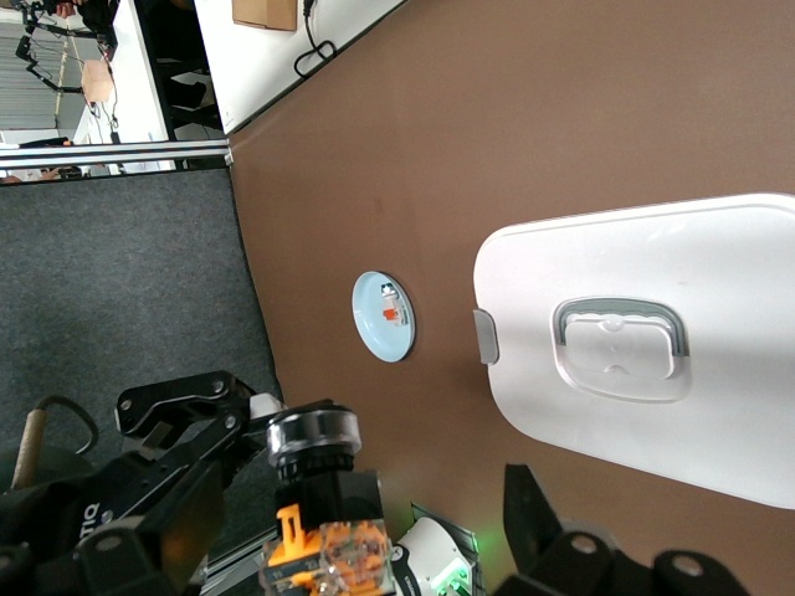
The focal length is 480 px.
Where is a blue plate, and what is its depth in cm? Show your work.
Position in the image: (381, 307)
Edges: (369, 272), (398, 361)
Size in pixels = sqrt((398 - 369)^2 + (361 - 272)^2) = 94 px
Actual size: about 18.3 cm
Distance from the camera = focal length * actual size / size in pixels = 480 * 18.3 / 94 = 93.4 cm
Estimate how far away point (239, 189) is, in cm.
139.3
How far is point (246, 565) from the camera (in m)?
1.423
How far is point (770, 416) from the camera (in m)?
0.346
